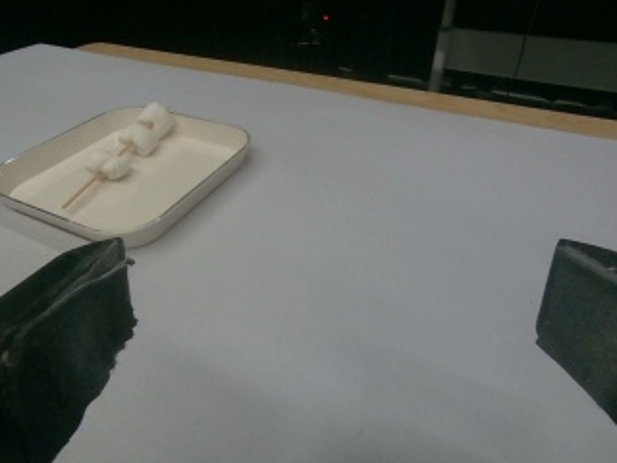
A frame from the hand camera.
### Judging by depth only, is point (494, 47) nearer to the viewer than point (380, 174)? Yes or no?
No

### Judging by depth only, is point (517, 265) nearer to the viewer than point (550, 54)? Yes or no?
Yes

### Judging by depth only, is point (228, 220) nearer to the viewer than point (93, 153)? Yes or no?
Yes

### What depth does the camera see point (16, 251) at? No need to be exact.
251 mm or so.

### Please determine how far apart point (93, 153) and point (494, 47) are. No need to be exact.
Around 1623 mm.

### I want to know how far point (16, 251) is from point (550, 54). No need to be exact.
Around 1738 mm, point to point.

